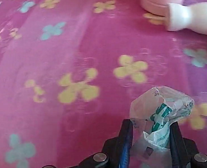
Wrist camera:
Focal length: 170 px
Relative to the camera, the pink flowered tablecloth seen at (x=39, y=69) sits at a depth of 7.8 inches.
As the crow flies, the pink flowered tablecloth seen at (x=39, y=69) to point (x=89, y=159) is 5.8 inches.
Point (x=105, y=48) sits 8.2 inches from the camera.
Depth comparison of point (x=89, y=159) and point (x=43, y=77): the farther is point (x=43, y=77).
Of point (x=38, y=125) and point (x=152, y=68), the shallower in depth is point (x=38, y=125).
